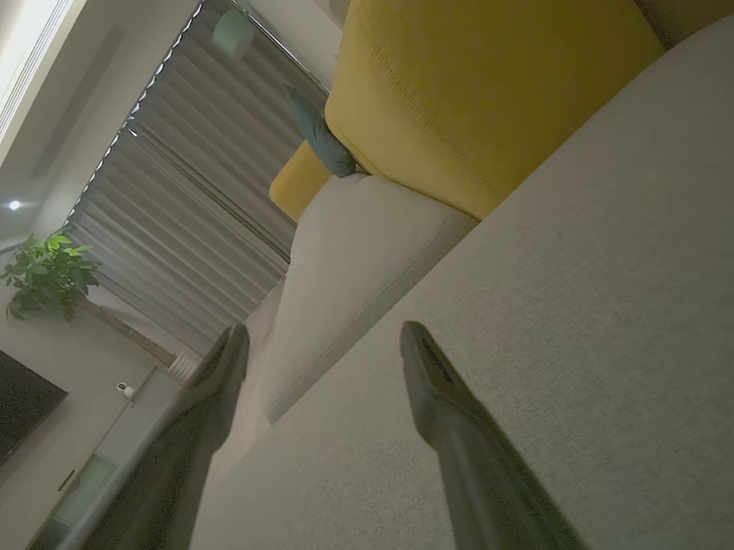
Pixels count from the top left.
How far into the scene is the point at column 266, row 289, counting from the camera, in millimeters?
3945 millimeters
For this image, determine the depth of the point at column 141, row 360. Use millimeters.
3356 millimeters
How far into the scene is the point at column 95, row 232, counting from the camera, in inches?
141.5 inches
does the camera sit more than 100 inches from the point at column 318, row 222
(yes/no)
No
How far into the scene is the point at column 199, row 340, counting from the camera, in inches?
159.5 inches
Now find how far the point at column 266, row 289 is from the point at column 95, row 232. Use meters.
1.850 meters
